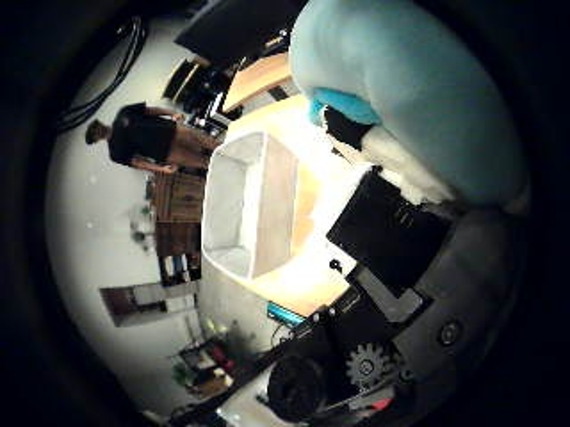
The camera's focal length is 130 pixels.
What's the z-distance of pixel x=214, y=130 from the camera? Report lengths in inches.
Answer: Close to 80.4 inches.
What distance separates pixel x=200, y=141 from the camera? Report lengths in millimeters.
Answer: 1106 millimeters.
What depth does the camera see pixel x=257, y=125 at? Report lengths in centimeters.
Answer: I'd say 50.8 centimeters.
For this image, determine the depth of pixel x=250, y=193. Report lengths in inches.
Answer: It's 18.9 inches away.
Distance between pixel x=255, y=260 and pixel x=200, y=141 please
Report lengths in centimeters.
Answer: Estimated: 138.4 centimeters.
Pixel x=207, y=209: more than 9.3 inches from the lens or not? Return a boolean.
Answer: True
